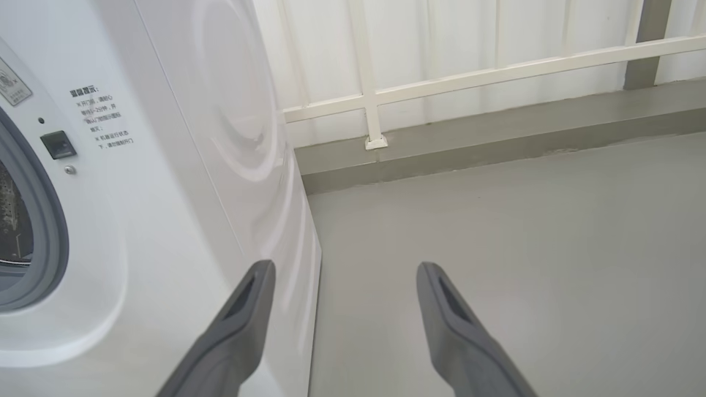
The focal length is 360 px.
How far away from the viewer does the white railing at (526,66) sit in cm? 97.4
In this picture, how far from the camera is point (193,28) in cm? 32.5
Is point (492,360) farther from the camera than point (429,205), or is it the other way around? point (429,205)
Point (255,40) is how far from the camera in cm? 51.6
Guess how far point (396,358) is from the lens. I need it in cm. 54.7
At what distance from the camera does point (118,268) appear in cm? 32.1
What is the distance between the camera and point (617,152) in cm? 92.7
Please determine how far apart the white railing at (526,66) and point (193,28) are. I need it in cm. 90.1
